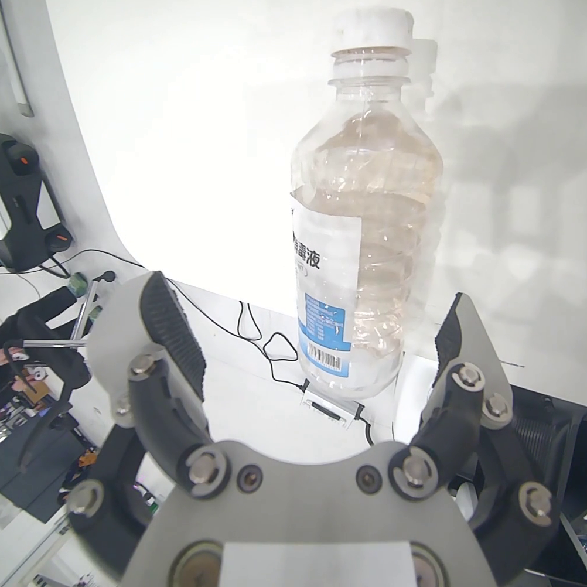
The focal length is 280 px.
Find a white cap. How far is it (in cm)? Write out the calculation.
Location: (372, 26)
Edges: (371, 6), (372, 47)
Size in the image = sqrt((372 - 371)**2 + (47 - 6)**2) = 41 px
Physical size ~ 1.2 cm
Depth = focal length * physical size / size in the image = 280 * 1.2 / 41 = 8.2 cm
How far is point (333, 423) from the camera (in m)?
1.360
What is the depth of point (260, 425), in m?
1.650
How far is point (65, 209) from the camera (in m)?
1.409
